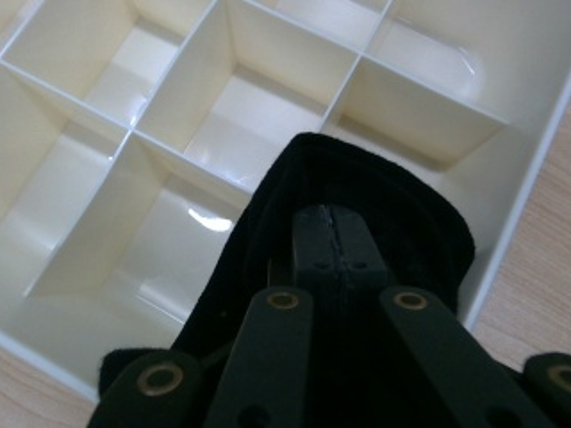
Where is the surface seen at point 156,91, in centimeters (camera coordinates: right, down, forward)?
(-4.5, -4.3, 13.5)

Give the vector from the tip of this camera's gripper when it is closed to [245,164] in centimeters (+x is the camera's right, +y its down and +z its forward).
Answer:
(-2.9, -2.9, 6.7)

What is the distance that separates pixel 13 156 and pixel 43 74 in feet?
0.121

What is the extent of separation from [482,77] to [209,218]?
0.145 meters

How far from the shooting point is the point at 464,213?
0.135 metres

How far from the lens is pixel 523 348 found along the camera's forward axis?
0.540ft

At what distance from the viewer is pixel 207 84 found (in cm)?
17.0

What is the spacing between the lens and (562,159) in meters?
0.181

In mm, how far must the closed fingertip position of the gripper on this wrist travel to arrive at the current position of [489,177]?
61

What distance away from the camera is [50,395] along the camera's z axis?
0.164 meters

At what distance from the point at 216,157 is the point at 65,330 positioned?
0.313ft

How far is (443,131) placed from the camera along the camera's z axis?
0.153 meters

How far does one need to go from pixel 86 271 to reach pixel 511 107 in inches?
6.75

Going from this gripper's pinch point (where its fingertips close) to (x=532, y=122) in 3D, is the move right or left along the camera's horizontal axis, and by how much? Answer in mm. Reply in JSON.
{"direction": "right", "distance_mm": 63}

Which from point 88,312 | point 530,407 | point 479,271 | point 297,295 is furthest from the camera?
point 88,312

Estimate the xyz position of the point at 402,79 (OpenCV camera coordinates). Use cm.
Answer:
(4.2, -4.8, 13.7)

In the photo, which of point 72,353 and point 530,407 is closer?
point 530,407

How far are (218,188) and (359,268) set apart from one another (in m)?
0.086

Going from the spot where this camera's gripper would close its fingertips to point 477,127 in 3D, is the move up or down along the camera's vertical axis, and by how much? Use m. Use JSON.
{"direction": "up", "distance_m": 0.038}

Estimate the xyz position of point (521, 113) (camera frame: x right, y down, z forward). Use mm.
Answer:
(78, -33, 127)

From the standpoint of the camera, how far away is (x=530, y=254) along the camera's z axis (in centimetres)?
17.2

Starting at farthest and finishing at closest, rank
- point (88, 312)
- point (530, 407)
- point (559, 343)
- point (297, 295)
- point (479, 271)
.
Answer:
point (559, 343) → point (88, 312) → point (479, 271) → point (297, 295) → point (530, 407)

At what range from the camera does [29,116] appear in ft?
0.531

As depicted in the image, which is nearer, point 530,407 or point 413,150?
point 530,407

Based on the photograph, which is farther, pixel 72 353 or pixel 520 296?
pixel 520 296

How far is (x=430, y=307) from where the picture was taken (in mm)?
70

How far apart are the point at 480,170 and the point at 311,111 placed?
3.16 inches
